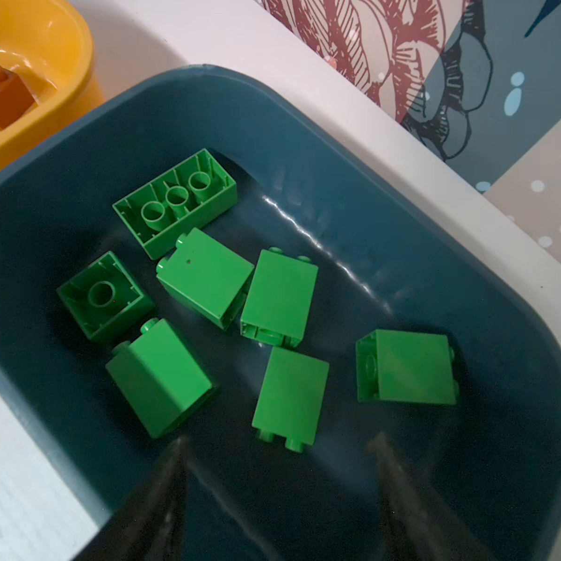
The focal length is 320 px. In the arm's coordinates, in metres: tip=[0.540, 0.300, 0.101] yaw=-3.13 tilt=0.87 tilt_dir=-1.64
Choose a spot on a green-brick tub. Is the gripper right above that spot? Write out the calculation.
Green-brick tub: pixel (443, 272)
Going straight down, the gripper lands at: (268, 439)
Error right in the image ~ 0.084 m
Error up in the image ~ 0.070 m
Image right, in the arm's axes = (cos(yaw), sin(yaw)) = (cos(-3.13), sin(-3.13)) = (-1.000, -0.012)
Image up, in the arm's axes = (-sin(yaw), cos(yaw)) = (0.012, -1.000)
Move = error right * image right + error up * image up = 0.084 * (-1.000, -0.012) + 0.070 * (0.012, -1.000) = (-0.083, -0.071) m
Goal = tip + move = (0.540, 0.300) + (-0.083, -0.071) = (0.457, 0.229) m
Length of the move = sqrt((-0.083)**2 + (-0.071)**2) = 0.109 m
Lined up (within 0.02 m)? 0.109 >= 0.02, so no
